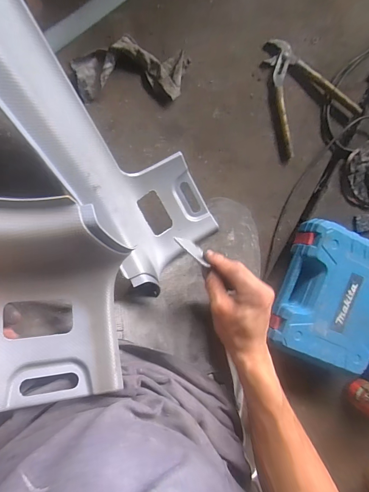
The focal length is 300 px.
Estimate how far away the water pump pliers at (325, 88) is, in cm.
65.0
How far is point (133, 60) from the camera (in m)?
0.570
